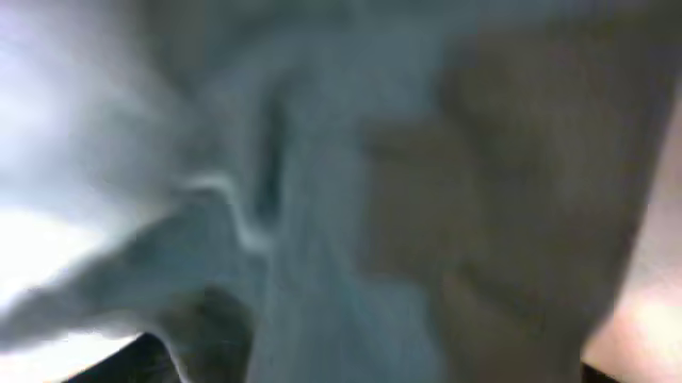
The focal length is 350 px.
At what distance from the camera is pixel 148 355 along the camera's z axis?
6.1 cm

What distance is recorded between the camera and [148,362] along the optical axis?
0.060 m

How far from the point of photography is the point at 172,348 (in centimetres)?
6.6
